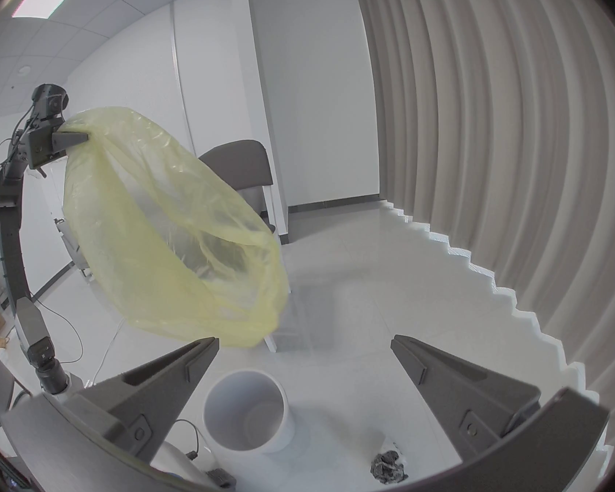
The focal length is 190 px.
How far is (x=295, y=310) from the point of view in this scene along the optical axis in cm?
93.1

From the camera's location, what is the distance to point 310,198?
2.132 m

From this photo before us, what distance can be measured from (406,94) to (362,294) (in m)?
1.568

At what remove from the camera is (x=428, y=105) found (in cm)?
100.9

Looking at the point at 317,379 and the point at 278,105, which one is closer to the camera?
the point at 317,379

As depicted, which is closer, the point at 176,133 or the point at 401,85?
the point at 401,85

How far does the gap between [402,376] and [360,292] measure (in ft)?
1.583

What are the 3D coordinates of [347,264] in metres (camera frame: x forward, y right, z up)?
(1.213, 0.259, -0.122)

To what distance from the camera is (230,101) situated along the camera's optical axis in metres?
1.538

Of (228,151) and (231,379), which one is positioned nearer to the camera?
(231,379)

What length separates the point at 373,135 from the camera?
6.063 feet

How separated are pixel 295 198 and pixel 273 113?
3.118 feet

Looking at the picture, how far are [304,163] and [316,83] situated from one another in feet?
2.838

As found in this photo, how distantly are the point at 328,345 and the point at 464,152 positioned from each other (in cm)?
127.0

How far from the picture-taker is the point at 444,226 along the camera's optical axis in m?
1.230

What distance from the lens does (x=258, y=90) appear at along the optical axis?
1.016 m

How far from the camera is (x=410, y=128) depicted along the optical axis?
49.98 inches

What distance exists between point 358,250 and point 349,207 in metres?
0.956

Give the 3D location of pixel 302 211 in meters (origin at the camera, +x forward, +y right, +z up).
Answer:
(2.208, -0.064, 0.410)

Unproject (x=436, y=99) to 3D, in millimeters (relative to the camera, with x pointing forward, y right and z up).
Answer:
(936, 895, 1002)

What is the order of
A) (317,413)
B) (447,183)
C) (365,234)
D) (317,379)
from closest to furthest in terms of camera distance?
1. (317,413)
2. (317,379)
3. (447,183)
4. (365,234)

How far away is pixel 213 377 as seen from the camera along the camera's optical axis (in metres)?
0.633

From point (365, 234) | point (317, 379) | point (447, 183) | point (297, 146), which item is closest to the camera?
point (317, 379)
